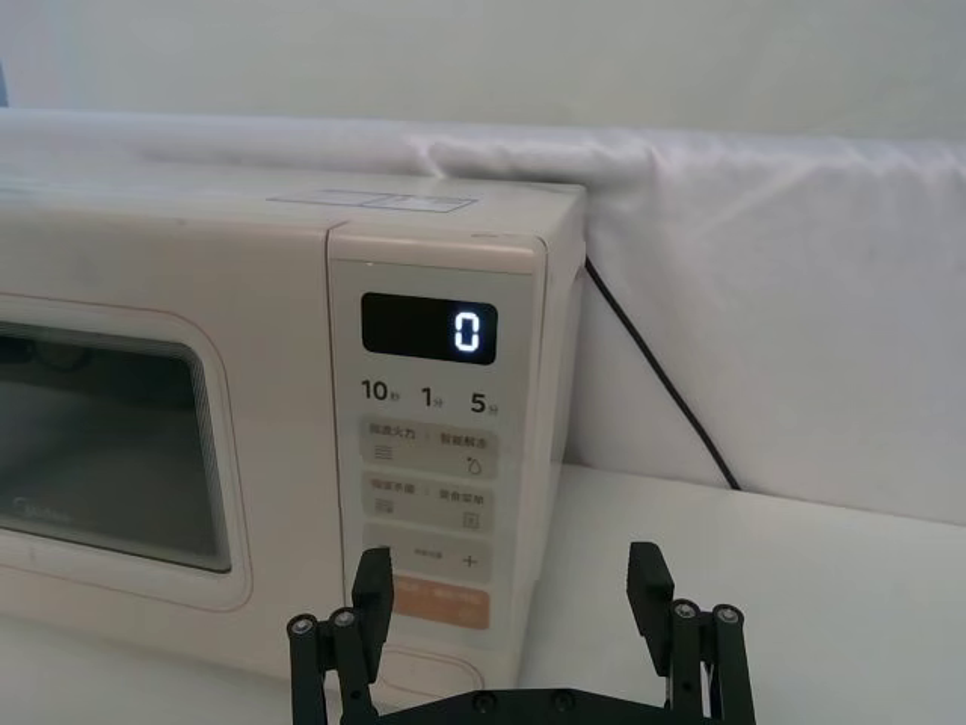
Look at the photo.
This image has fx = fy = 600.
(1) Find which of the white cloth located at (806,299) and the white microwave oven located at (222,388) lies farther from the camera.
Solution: the white cloth
